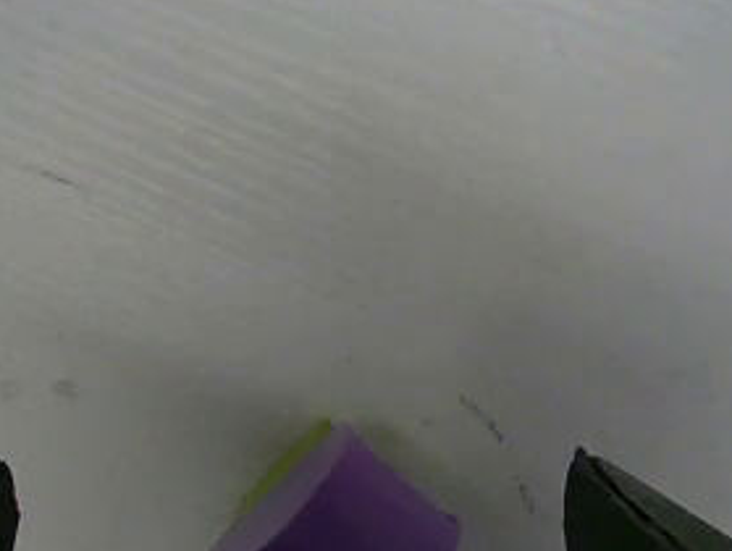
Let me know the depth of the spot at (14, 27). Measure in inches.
9.1 inches

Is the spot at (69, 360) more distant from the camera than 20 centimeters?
yes

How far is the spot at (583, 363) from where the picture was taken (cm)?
23.9 centimeters

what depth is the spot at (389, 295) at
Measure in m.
0.239 meters

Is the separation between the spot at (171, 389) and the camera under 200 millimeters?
no

